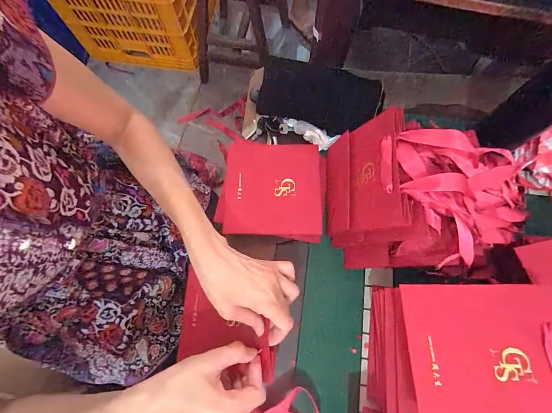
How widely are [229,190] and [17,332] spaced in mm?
350

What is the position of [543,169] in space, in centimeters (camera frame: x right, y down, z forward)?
(38.9, -5.3, 39.9)

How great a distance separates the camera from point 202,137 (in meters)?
1.03

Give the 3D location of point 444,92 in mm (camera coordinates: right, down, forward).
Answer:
(309, -209, 504)

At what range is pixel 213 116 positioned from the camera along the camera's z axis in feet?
3.39

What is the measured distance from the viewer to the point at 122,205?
1.324ft

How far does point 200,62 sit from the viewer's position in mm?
1039

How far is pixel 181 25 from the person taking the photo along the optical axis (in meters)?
0.93

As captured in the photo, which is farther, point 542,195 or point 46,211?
point 542,195

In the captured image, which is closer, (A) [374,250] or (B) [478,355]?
(B) [478,355]

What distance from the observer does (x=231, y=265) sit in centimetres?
29.6

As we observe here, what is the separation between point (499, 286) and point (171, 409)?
0.34 m

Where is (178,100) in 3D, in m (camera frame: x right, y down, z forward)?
(-0.379, -0.413, 1.065)

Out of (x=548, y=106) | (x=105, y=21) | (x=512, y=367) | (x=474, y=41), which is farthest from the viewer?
(x=105, y=21)

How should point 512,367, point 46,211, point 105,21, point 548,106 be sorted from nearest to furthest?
point 512,367, point 46,211, point 548,106, point 105,21

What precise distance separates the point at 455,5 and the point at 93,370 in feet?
2.46

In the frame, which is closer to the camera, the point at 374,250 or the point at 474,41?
the point at 374,250

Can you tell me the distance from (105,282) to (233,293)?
0.784 feet

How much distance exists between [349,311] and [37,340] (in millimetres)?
444

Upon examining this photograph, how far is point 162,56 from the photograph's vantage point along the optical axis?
1.05 metres

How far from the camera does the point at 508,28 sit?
0.37 meters

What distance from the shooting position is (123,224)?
1.342 feet

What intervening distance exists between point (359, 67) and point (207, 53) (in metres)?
0.69
